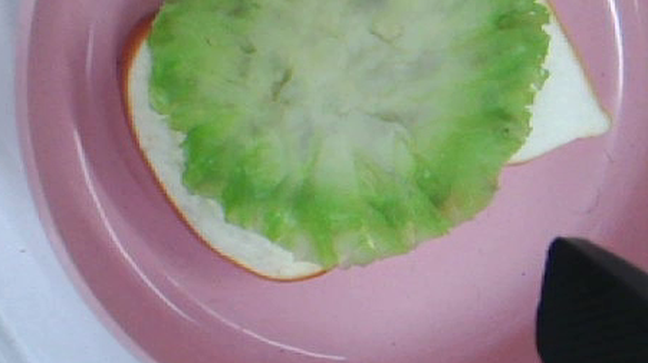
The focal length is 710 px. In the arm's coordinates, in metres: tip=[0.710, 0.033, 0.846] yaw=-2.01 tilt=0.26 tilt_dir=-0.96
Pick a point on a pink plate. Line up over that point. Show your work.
Pink plate: pixel (405, 346)
Spot straight below the gripper: (210, 179)
Gap right in the image ≈ 0.068 m
Gap up in the image ≈ -0.064 m
Image right, in the arm's axes = (cos(yaw), sin(yaw)) = (cos(-2.01), sin(-2.01)) = (-0.425, -0.905)
Image up, in the arm's axes = (-sin(yaw), cos(yaw)) = (0.905, -0.425)
Move = gap right · image right + gap up · image up = 0.068 · (-0.425, -0.905) + (-0.064) · (0.905, -0.425) = (-0.087, -0.034) m
New position = tip + move = (0.710, 0.033) + (-0.087, -0.034) = (0.623, -0.001) m
Distance to move = √((-0.087)² + (-0.034)²) = 0.093 m
Lined up before the move (within 0.02 m)? 0.093 ≥ 0.02, so no
